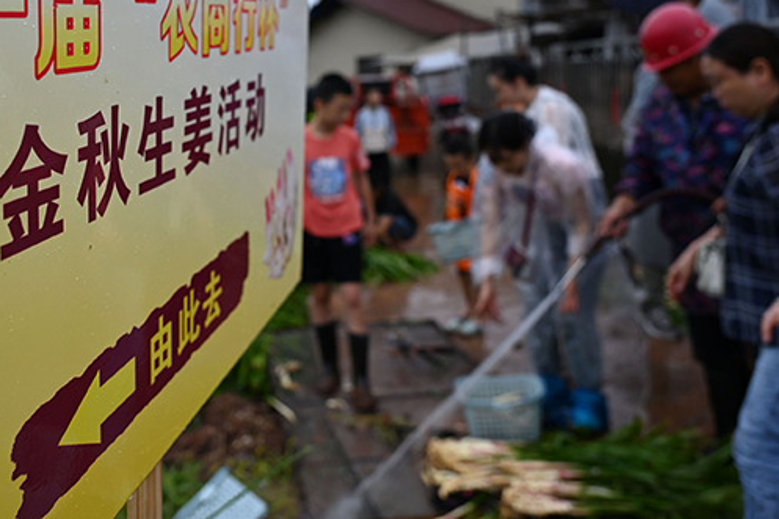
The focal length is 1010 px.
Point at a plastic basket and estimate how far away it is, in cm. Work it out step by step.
Position in the image: (503, 406)
Opposite edges: (463, 403), (539, 410)
Size in pixels = √((539 − 463)² + (410 − 403)²) = 76 px
Physical size ≈ 30.1 cm
Depth = focal length × physical size / size in pixels = 1010 × 30.1 / 76 = 400.0 cm
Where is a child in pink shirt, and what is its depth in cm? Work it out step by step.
Position in the image: (337, 231)
Opposite edges: (328, 74), (356, 410)
Size in pixels = √((356 − 328)² + (410 − 74)²) = 337 px
Physical size ≈ 157.0 cm
Depth = focal length × physical size / size in pixels = 1010 × 157.0 / 337 = 470.5 cm
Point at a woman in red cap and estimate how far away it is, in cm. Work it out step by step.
Position in the image: (687, 163)
Opposite edges: (665, 3), (718, 433)
Size in pixels = √((718 − 665)² + (433 − 3)²) = 433 px
Physical size ≈ 165.5 cm
Depth = focal length × physical size / size in pixels = 1010 × 165.5 / 433 = 386.0 cm
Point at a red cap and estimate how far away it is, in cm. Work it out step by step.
Position in the image: (674, 35)
Opposite edges: (643, 49), (706, 21)
Size in pixels = √((706 − 643)² + (49 − 21)²) = 69 px
Physical size ≈ 25.8 cm
Depth = focal length × physical size / size in pixels = 1010 × 25.8 / 69 = 377.7 cm
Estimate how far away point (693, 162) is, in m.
3.91
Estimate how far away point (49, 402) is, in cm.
179.0
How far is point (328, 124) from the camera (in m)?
4.72
